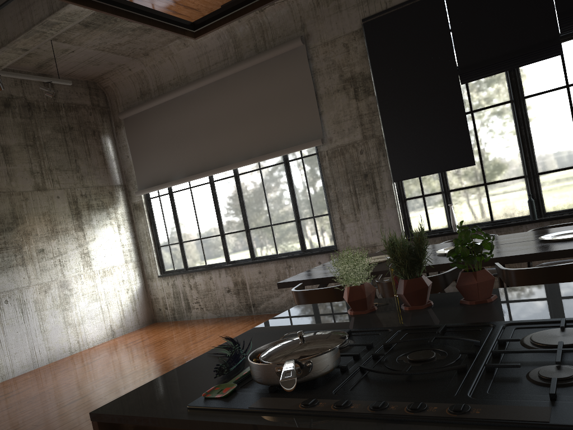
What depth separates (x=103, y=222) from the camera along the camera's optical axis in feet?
32.9

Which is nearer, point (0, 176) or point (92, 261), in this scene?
point (0, 176)

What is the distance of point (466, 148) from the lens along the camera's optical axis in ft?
23.0

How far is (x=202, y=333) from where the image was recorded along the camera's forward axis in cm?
861

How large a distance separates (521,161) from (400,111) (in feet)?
6.04

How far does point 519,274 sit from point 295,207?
5265 mm

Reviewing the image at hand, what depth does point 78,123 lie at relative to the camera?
9888 mm

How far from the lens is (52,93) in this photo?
7155mm

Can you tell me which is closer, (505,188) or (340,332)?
(340,332)

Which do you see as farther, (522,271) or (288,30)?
(288,30)

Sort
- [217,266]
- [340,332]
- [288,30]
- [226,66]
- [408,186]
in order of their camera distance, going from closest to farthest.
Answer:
[340,332]
[408,186]
[288,30]
[226,66]
[217,266]

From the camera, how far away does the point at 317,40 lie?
7.95 metres

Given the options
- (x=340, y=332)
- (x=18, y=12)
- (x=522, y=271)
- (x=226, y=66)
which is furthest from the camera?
(x=226, y=66)

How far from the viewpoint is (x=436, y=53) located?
23.2 feet

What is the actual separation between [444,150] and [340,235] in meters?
2.12

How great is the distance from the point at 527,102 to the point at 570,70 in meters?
0.59

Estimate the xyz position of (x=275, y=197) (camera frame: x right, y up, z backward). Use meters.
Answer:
(-0.21, 0.60, -8.88)

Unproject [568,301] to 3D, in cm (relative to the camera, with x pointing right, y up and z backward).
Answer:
(93, -23, -163)

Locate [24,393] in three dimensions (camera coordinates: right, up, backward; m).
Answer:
(-3.67, -2.27, -6.95)

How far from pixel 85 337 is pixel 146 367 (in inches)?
114

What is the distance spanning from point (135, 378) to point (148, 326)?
157 inches

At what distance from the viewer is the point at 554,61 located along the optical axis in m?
6.41

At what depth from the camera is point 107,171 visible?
10.3 m
